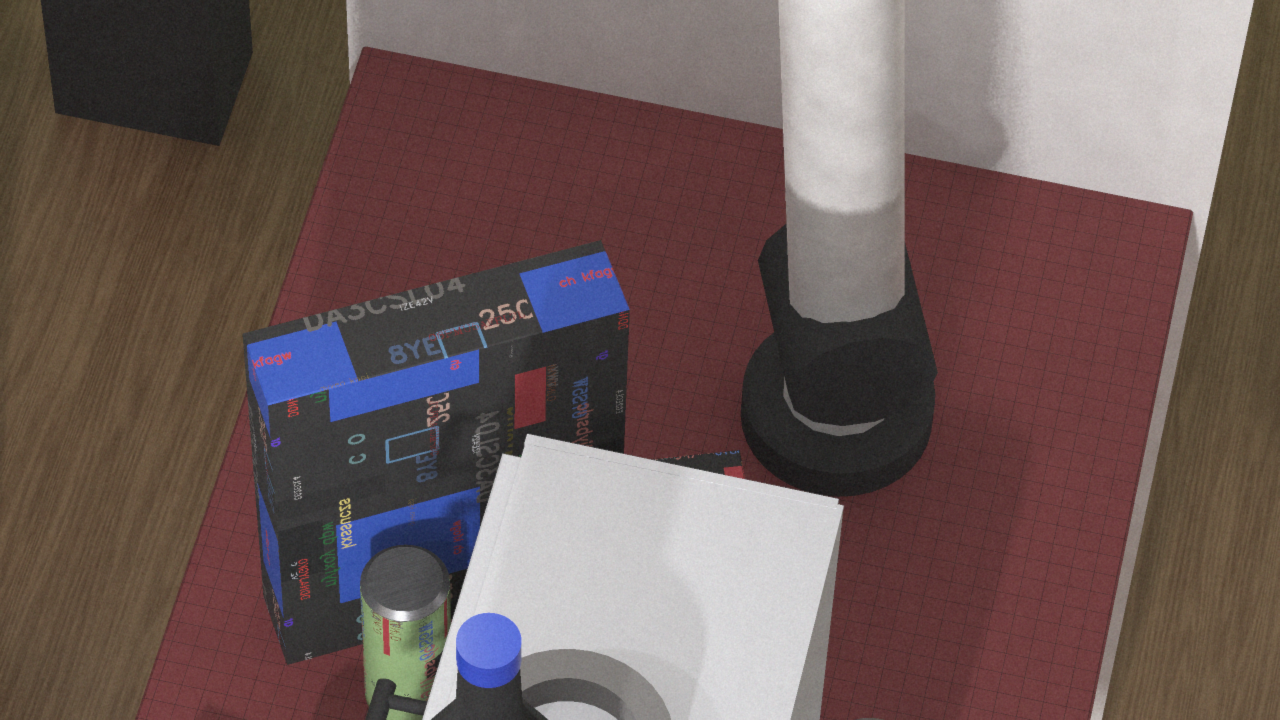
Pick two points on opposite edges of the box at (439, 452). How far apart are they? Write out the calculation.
Actual size ≈ 22.7 cm
Endpoints: (256, 501), (625, 404)
Apparent size = √((625 - 256)² + (501 - 404)²) = 382 px
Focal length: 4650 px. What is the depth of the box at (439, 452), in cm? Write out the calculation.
Distance = focal length · actual size / apparent size = 4650 · 22.7 / 382 = 276.3 cm
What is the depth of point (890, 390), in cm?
286.3
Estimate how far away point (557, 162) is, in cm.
308.5
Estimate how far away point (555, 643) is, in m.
2.48
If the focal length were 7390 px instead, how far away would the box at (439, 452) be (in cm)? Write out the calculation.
Distance = focal length · actual size / apparent size = 7390 · 22.7 / 382 = 439.1 cm
